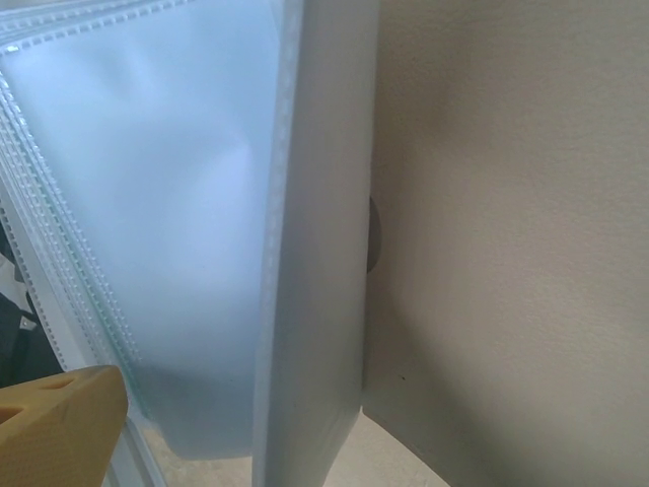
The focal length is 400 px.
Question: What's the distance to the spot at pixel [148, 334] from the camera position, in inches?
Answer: 4.0 in

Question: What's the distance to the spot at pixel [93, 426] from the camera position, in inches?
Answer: 3.3 in

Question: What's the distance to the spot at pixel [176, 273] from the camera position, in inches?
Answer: 3.9 in

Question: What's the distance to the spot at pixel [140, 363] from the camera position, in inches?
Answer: 4.1 in

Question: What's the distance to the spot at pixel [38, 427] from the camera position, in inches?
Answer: 2.6 in

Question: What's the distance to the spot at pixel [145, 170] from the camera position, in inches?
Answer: 3.6 in

